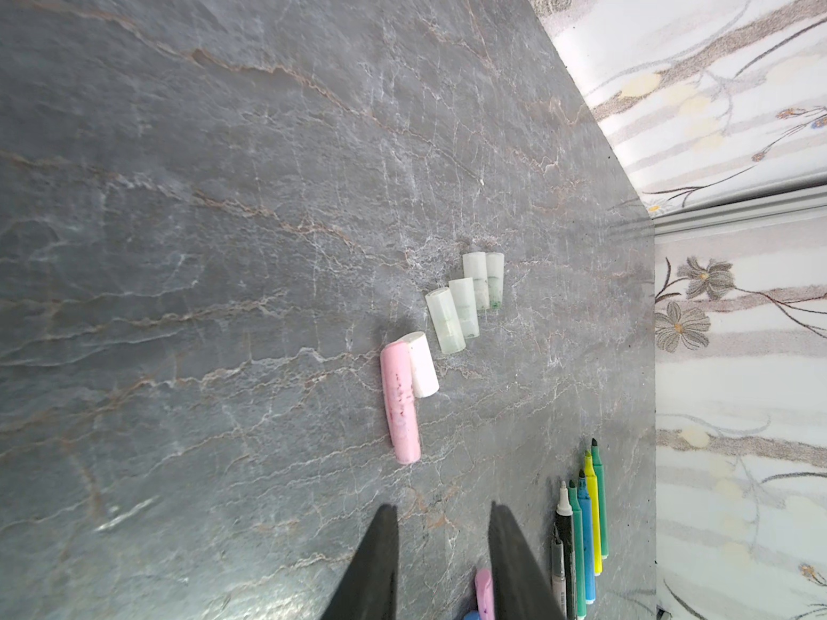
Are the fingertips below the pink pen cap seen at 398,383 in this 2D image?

Yes.

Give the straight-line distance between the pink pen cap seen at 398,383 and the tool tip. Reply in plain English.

It's 8.8 cm.

